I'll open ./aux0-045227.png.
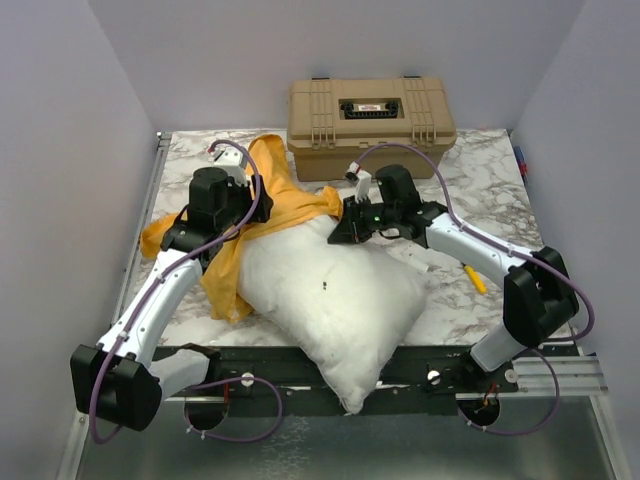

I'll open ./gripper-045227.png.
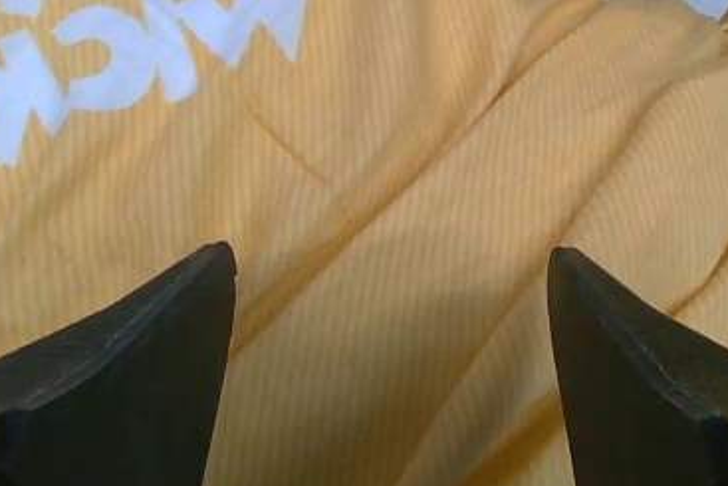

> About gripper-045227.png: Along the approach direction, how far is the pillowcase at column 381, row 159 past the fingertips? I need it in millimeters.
34
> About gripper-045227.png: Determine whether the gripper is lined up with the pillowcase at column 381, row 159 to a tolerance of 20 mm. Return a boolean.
true
